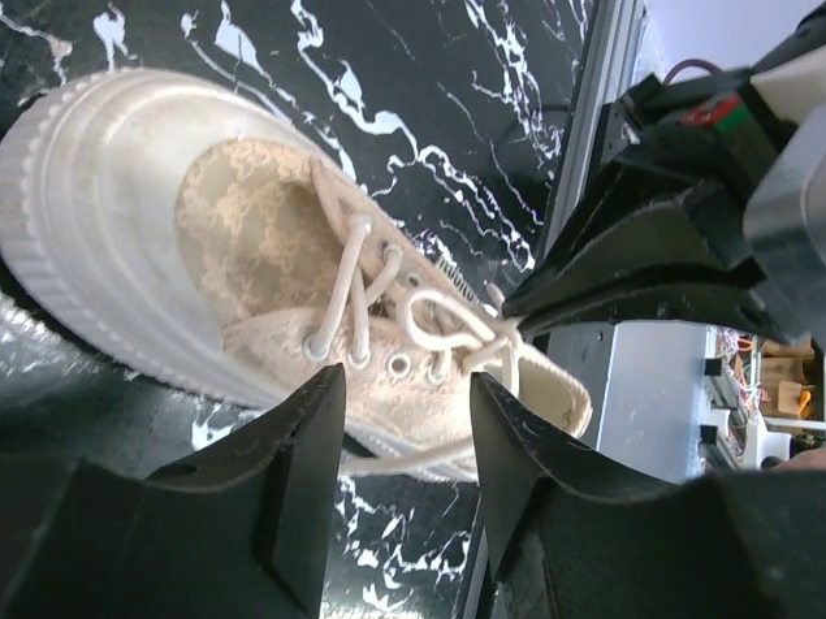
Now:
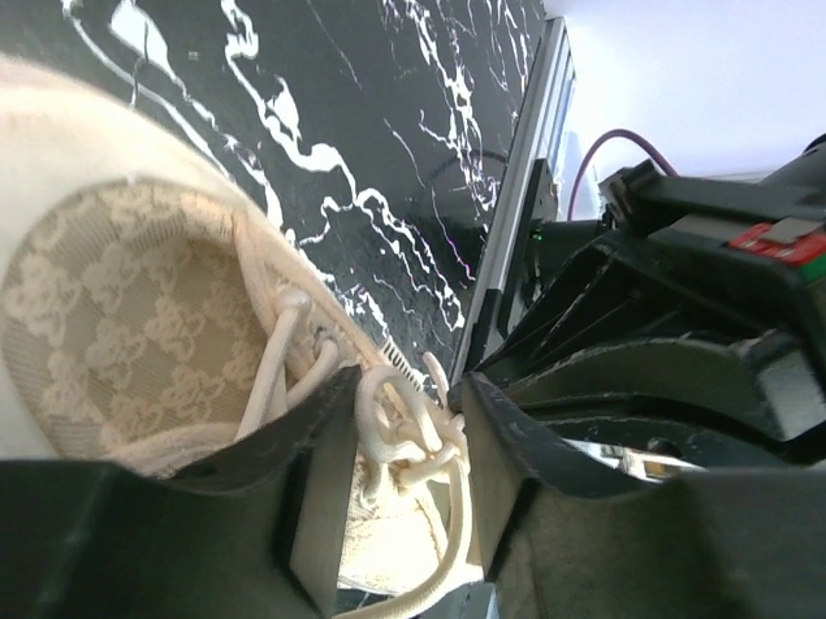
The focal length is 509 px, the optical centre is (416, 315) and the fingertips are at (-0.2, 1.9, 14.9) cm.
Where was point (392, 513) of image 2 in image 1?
[456, 388]
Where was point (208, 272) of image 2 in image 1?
[298, 210]
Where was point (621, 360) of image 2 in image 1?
[619, 239]
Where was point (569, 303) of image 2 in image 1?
[593, 210]
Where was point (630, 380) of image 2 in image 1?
[630, 256]
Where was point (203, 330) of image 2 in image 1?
[298, 252]
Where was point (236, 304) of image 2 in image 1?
[320, 234]
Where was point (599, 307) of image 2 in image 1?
[617, 209]
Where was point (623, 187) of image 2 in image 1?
[632, 103]
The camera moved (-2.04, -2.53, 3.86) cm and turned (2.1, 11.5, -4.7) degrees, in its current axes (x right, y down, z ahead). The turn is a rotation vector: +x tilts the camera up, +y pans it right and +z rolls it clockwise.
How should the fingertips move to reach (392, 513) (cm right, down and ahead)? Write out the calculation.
In image 1: (456, 388)
Lens distortion: small
Corrected for the turn = (456, 388) rotated by (-2.1, -11.5, 4.7) degrees = (346, 407)
Parallax in y = 407 - 513 = -106 px
Pixels from centre = 407 - 315 = 92 px
Depth = (focal length * move down - pixels from centre * move ahead) / parallax = (509 * (-2.53) - 92 * 3.86) / (-106) = (-1287.77 - 355.12) / (-106) = -1642.89 / (-106) = 15.5 cm
Right of the camera = (x - centre x) * depth / focal length = (392 - 416) * 15.5 / 509 = -0.7 cm
Down from the camera = (y - centre y) * depth / focal length = (513 - 315) * 15.5 / 509 = 6.0 cm
Offset = (right, down, depth) - fingertips = (-0.7, 6.0, 15.5) - (-0.2, 1.9, 14.9) = (-0.5, 4.1, 0.6) cm
Is that point where the fingertips would close? no
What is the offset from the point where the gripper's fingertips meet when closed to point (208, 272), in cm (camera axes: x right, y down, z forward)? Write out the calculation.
In image 1: (298, 210)
Lens distortion: small
Corrected for the turn = (298, 210) rotated by (-2.1, -11.5, 4.7) degrees = (194, 209)
Parallax in y = 209 - 272 = -63 px
Pixels from centre = 209 - 315 = -106 px
Depth = (focal length * move down - pixels from centre * move ahead) / parallax = (509 * (-2.53) - (-106) * 3.86) / (-63) = (-1287.77 - (-409.16)) / (-63) = -878.61 / (-63) = 13.9 cm
Right of the camera = (x - centre x) * depth / focal length = (208 - 416) * 13.9 / 509 = -5.7 cm
Down from the camera = (y - centre y) * depth / focal length = (272 - 315) * 13.9 / 509 = -1.2 cm
Offset = (right, down, depth) - fingertips = (-5.7, -1.2, 13.9) - (-0.2, 1.9, 14.9) = (-5.5, -3.1, -1.0) cm
Is that point where the fingertips would close? no
